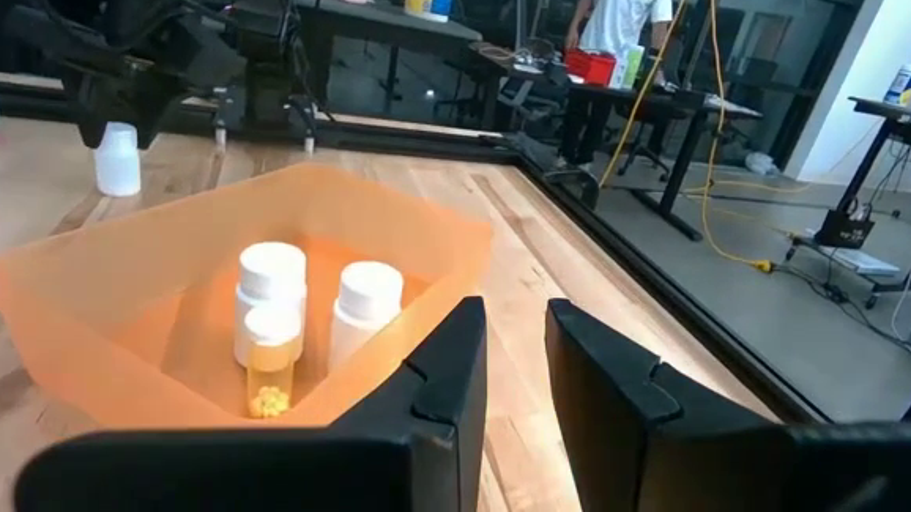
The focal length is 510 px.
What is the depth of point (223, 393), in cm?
28.3
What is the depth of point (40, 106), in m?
0.574
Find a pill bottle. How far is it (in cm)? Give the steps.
Location: (273, 260)
Edges: (235, 303), (304, 305)
Size in the image = √((304 - 235)² + (305 - 303)²) = 69 px
Actual size ≈ 3.6 cm
Distance = focal length · actual size / size in the image = 510 · 3.6 / 69 = 26.6 cm
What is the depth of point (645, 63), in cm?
270.2
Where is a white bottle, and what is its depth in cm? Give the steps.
Location: (115, 155)
Edges: (116, 123), (116, 196)
Size in the image = 196 - 123 = 73 px
Actual size ≈ 6.5 cm
Distance = focal length · actual size / size in the image = 510 · 6.5 / 73 = 45.4 cm
